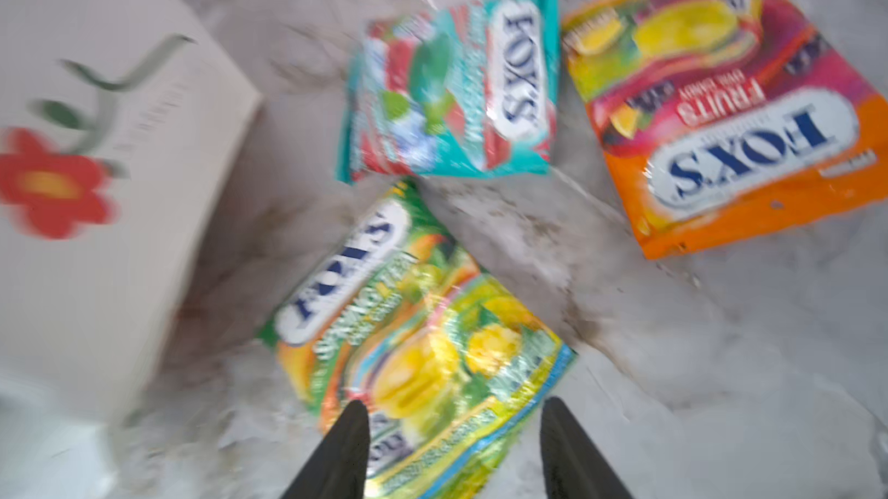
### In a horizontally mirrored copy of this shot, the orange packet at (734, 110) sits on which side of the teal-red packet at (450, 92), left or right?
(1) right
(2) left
2

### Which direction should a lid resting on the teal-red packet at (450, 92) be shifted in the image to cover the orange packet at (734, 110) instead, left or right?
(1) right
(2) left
1

